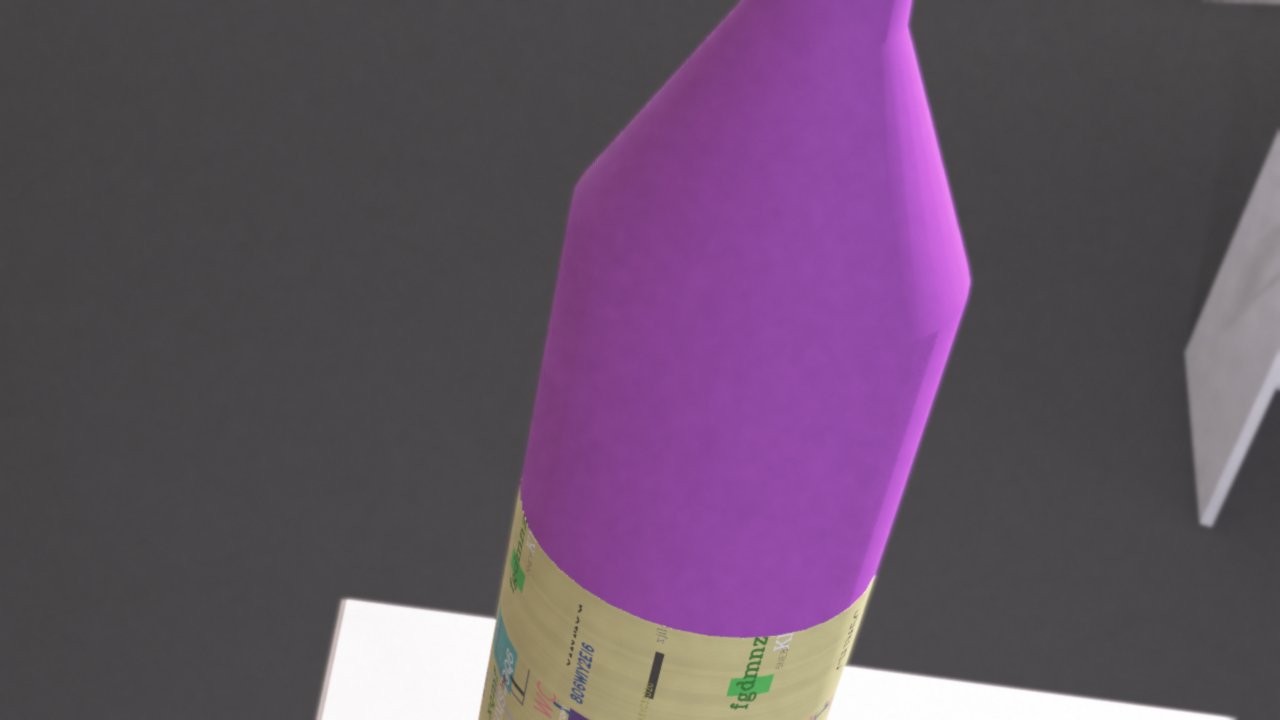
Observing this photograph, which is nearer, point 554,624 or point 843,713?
point 554,624

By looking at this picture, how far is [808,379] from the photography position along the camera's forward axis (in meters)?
0.352

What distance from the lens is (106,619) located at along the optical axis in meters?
1.679

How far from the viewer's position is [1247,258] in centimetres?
225.9

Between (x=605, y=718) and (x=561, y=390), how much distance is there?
0.080m

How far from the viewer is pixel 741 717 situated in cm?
40.6

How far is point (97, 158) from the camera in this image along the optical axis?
238.2 centimetres

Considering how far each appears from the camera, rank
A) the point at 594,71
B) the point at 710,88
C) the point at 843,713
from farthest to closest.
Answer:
1. the point at 594,71
2. the point at 843,713
3. the point at 710,88

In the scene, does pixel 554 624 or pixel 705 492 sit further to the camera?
pixel 554 624

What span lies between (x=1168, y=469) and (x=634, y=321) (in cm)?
198.6

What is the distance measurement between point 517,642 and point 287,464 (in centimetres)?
153.8

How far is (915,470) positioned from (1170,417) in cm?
42.4

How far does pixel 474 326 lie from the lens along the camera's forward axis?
220.8 centimetres

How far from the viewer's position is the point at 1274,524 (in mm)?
2164

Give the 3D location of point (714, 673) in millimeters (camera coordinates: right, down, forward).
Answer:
(17, 70, 396)

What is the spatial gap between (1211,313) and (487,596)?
1.128m

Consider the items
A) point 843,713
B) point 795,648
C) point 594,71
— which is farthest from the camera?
point 594,71

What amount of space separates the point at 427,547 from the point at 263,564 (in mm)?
171

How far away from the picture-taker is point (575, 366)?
0.376 metres

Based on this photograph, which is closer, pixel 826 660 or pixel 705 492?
pixel 705 492

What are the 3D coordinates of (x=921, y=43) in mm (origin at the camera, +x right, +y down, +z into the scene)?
(518, -582, 3253)

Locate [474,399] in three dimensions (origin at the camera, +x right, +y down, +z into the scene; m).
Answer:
(-0.195, 0.046, 2.080)

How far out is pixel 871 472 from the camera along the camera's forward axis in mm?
376
